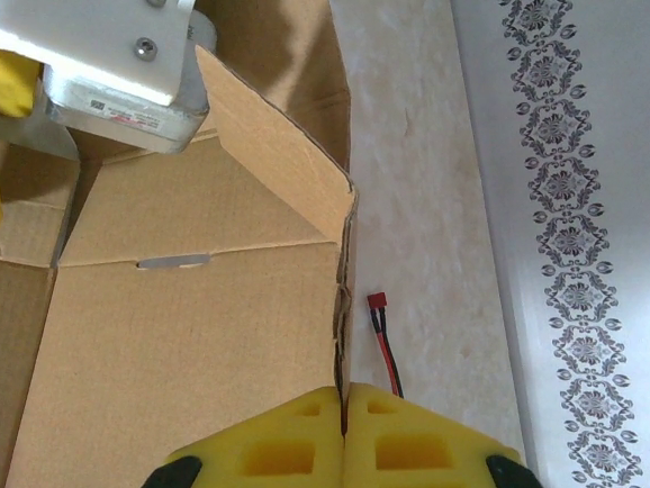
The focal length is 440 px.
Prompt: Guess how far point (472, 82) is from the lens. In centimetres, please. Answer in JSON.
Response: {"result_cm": 50.5}

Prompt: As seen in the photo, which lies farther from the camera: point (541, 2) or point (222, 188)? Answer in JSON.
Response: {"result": "point (541, 2)"}

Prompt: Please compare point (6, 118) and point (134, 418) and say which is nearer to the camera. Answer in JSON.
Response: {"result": "point (134, 418)"}

